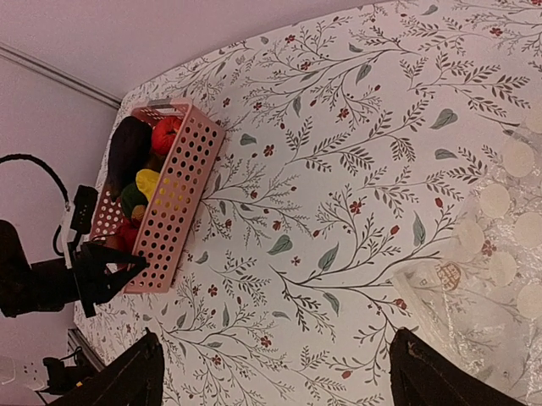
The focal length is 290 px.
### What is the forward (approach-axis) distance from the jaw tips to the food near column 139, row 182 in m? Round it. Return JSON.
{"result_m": 0.29}

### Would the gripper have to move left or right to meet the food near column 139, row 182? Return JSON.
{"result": "left"}

